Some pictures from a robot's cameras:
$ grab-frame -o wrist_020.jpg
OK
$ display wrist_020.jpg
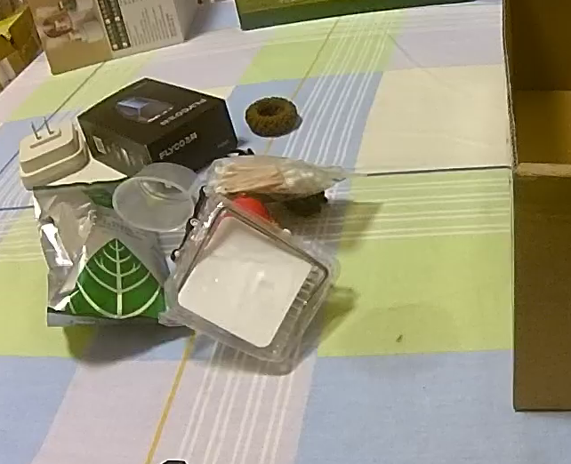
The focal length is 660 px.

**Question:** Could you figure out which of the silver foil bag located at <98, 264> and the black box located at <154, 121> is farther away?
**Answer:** black box

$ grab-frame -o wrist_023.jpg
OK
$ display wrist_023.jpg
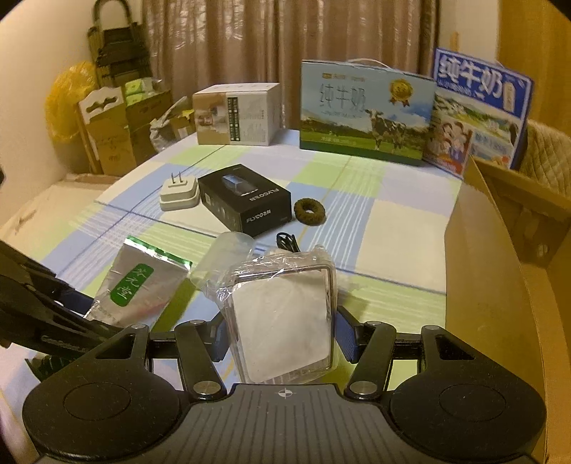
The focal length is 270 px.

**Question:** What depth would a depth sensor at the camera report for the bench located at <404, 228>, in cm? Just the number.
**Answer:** 35.4

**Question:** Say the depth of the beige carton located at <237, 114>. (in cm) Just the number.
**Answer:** 53.4

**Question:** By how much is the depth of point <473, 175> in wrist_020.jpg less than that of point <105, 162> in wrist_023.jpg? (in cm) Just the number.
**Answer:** 62.1

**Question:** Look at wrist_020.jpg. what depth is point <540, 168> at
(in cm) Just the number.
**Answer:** 21.0

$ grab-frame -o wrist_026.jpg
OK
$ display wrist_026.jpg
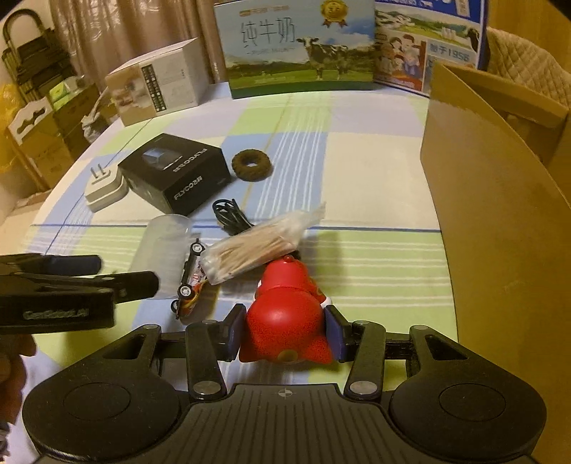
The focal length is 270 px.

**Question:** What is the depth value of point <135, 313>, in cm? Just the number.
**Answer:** 19.9

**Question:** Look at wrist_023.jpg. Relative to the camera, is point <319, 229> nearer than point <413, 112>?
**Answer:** yes

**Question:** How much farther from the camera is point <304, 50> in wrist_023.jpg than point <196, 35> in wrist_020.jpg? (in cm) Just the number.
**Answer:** 37.1

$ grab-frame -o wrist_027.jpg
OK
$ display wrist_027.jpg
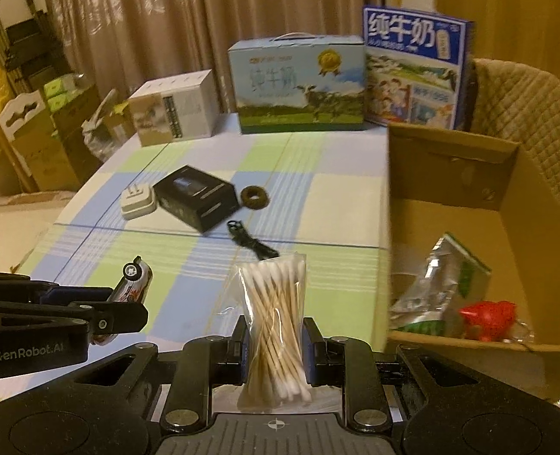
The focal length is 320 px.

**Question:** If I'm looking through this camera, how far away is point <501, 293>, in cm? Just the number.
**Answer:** 33.4

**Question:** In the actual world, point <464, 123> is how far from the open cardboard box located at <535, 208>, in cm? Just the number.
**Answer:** 39.3

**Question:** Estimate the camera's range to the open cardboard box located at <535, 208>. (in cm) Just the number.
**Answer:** 31.9

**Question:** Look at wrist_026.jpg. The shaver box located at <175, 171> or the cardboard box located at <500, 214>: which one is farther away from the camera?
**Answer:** shaver box

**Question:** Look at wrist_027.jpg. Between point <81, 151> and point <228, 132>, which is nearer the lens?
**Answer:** point <228, 132>

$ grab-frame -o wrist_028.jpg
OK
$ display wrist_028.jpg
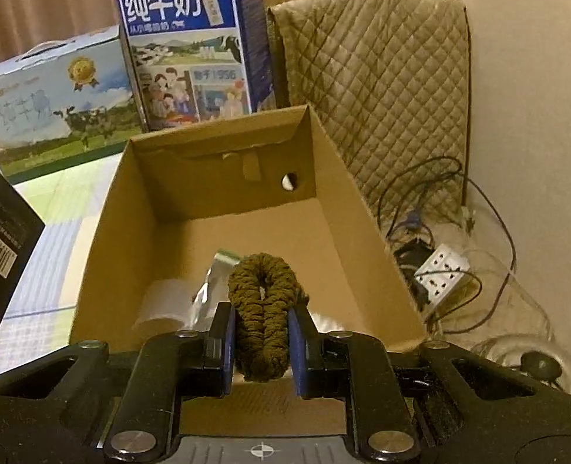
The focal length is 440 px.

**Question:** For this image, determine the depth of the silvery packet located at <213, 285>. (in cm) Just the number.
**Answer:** 40.4

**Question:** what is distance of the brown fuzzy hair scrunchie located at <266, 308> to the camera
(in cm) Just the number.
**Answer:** 14.1

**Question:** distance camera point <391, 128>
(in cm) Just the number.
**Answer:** 85.8

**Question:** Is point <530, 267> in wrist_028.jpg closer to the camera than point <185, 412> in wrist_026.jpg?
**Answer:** no

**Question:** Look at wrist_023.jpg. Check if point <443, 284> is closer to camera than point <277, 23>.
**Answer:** yes

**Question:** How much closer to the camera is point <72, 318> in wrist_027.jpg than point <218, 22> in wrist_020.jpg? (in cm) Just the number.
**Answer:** 70.4

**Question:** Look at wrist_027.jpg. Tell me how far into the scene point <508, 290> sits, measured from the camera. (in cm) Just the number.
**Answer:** 33.4

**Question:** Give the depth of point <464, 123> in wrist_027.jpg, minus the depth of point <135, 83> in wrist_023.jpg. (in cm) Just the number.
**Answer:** -44.6

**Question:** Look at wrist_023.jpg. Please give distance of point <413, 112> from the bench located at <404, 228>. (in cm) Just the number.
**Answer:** 27.2

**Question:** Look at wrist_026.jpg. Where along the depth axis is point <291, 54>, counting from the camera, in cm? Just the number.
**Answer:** 38.1

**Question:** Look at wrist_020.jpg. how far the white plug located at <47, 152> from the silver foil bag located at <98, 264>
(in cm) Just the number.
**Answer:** 22.8

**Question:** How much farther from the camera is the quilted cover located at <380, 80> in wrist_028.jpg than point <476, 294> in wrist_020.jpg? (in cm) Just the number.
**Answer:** 44.5

